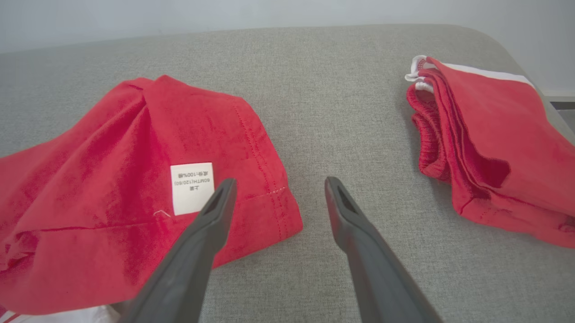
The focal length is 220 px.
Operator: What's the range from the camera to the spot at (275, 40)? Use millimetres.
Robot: 310mm
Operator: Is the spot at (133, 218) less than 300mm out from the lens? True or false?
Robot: true
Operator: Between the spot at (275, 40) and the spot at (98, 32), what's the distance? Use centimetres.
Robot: 43.3cm
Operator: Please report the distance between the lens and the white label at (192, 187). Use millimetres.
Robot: 146mm
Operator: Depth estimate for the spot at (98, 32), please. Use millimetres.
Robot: 472mm
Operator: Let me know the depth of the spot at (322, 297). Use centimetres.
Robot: 14.8cm
